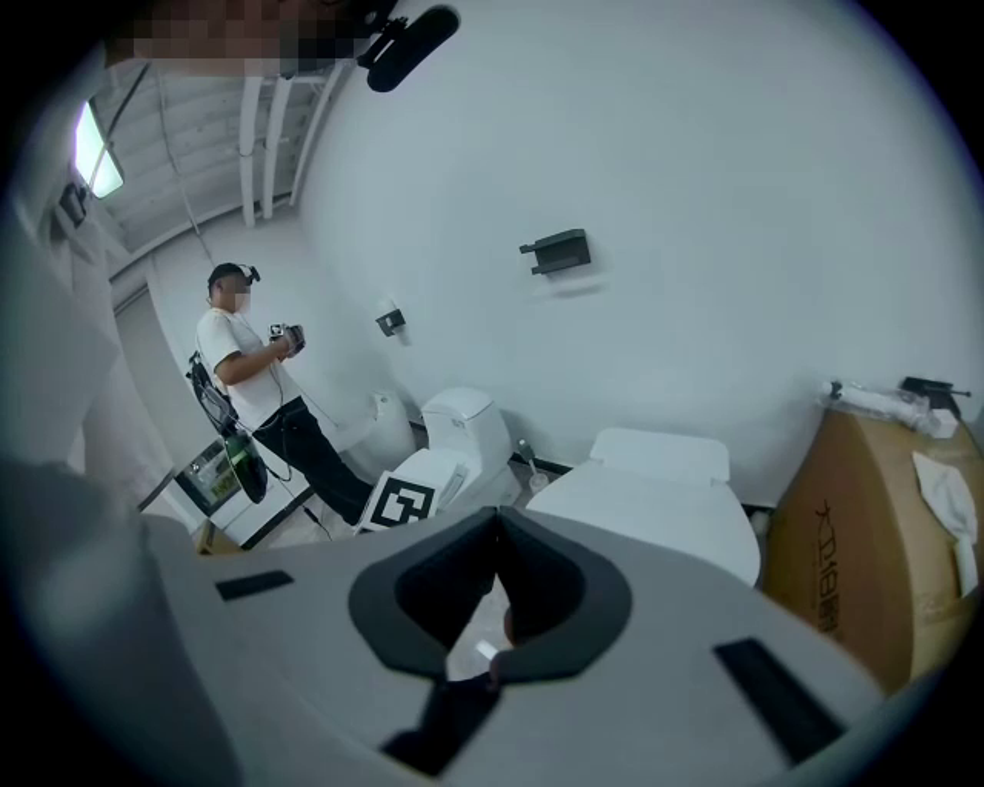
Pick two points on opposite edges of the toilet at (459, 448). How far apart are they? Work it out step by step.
Real size: about 45.8 cm
Edge pixels: (415, 453), (511, 443)
Apparent size = sqrt((511 - 415)^2 + (453 - 443)^2) = 97 px
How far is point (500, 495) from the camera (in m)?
1.121
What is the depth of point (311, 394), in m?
2.005
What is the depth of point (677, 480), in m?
0.494
